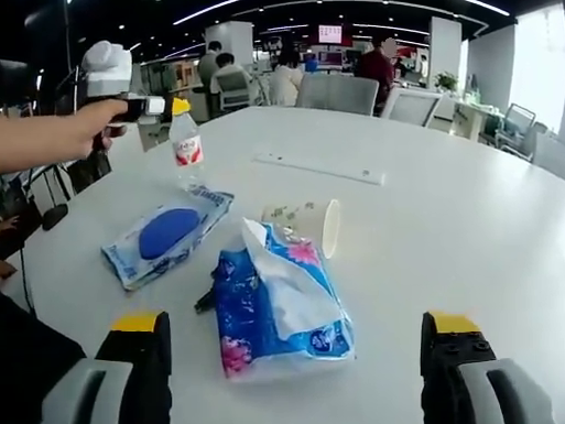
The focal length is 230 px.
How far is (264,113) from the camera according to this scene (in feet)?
3.22

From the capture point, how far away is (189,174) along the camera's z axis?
0.42 m

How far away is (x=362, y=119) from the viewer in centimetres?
85.6

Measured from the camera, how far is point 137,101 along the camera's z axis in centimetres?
24.7

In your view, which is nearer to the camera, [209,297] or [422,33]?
[209,297]

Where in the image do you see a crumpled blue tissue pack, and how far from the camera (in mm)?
(276, 301), 155 mm

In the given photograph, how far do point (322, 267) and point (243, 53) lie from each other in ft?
18.71

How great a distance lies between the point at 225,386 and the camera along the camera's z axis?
0.17m

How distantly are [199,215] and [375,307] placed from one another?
0.28m

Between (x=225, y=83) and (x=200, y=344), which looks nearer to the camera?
(x=200, y=344)

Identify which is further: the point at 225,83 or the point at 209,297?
the point at 225,83

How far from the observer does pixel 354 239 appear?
315mm

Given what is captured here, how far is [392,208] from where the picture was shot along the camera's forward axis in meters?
0.37

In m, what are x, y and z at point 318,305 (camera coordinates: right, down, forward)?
(0.025, 0.065, 0.151)

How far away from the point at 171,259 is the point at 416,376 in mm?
324

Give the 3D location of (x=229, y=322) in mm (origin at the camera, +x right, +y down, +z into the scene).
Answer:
(-46, 93, 180)

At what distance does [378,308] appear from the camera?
224 millimetres

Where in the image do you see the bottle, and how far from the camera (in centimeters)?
(185, 142), 38.1 centimeters

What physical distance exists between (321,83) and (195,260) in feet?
3.82

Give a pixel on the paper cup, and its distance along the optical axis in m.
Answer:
(305, 225), 0.258 m
